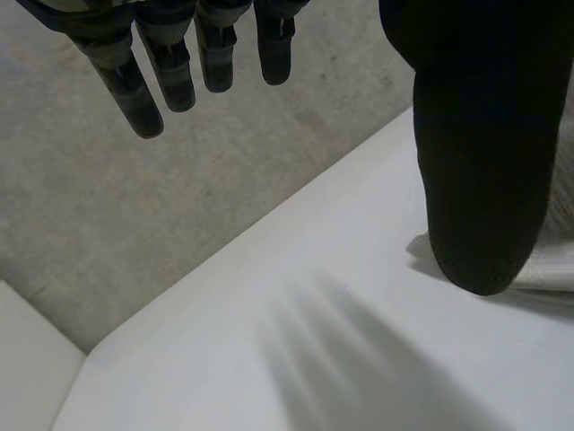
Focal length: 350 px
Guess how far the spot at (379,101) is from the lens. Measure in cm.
I'd say 72.2 cm.
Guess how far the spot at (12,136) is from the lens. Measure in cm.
I'd say 55.9 cm.
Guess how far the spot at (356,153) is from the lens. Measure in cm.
I'd say 68.9 cm.
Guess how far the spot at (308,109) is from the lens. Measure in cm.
I'd say 68.3 cm.
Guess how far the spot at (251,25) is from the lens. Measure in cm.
I'd say 62.5 cm.
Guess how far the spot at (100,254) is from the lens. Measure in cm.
I'd say 63.1 cm.
